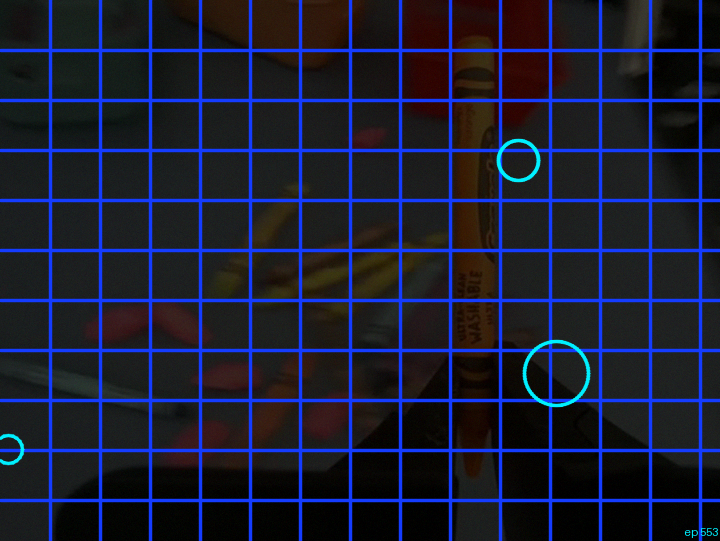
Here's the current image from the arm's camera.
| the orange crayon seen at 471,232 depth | 3.8 inches |
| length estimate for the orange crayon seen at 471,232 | 3.3 inches |
